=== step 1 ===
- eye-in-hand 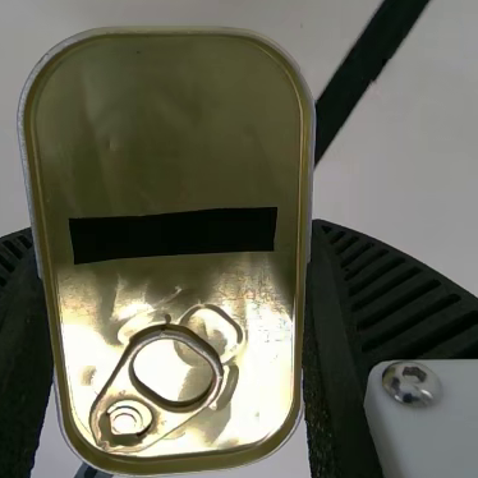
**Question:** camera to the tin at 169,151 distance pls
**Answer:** 9.8 cm

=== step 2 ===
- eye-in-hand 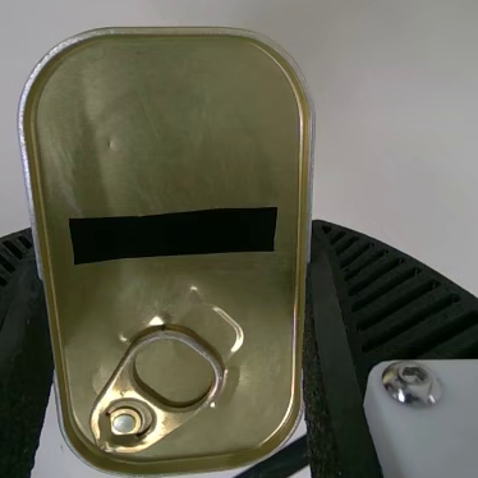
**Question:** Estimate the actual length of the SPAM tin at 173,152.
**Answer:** 9.4 cm

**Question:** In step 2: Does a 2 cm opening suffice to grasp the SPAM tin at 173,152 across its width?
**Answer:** no

